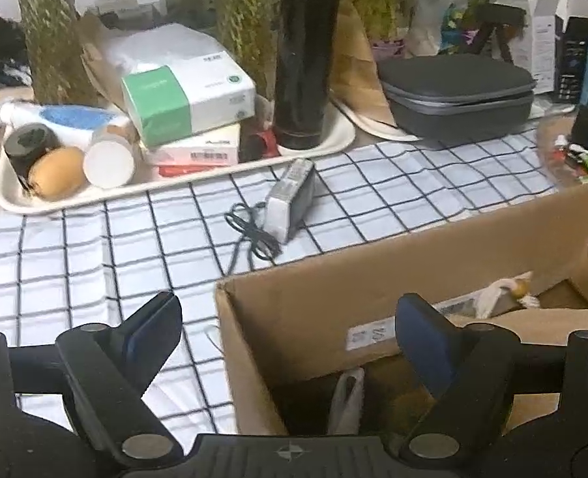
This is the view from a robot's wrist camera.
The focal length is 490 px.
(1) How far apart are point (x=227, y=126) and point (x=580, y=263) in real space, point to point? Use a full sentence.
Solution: Taking depth into account, point (x=227, y=126) and point (x=580, y=263) are 38.6 centimeters apart.
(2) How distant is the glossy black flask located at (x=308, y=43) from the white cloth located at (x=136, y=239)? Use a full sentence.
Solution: Between the white cloth located at (x=136, y=239) and the glossy black flask located at (x=308, y=43), the distance is 26.9 centimeters.
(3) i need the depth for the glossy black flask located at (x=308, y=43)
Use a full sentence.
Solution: In camera coordinates, the glossy black flask located at (x=308, y=43) has a depth of 48.4 centimeters.
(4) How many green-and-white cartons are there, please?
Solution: There is one green-and-white carton.
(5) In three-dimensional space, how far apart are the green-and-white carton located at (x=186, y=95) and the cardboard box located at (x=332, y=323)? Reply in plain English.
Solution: Straight-line distance, the green-and-white carton located at (x=186, y=95) to the cardboard box located at (x=332, y=323): 34.3 centimeters.
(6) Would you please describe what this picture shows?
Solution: A two-fingered gripper is held over an open cardboard box on a table with a checked cloth, with a tray of assorted items and a dark case behind it.
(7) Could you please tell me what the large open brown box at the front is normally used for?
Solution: It is normally used for storing or carrying things.
